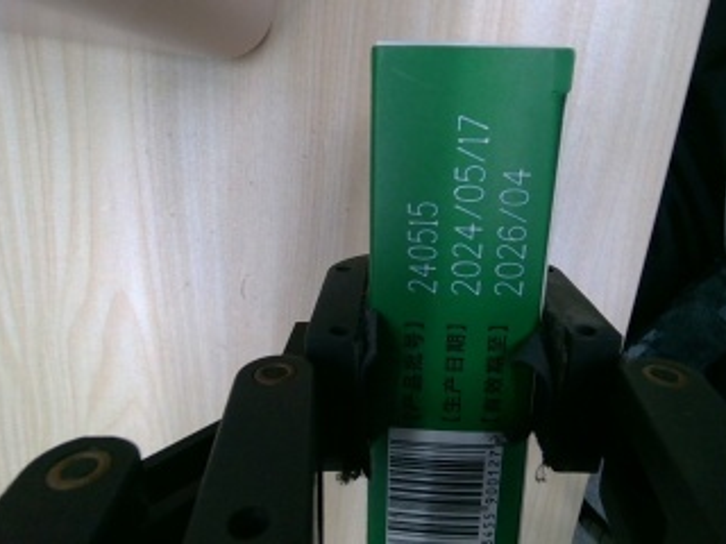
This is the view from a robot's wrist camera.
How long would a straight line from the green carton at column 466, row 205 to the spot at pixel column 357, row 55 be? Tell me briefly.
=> Approximately 14.4cm.
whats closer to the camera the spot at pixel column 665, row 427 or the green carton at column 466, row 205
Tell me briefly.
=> The spot at pixel column 665, row 427 is nearer the lens.
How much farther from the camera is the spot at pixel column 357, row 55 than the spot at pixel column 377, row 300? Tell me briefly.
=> by 11.4cm
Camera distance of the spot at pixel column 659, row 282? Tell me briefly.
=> Looks like 25.3cm.
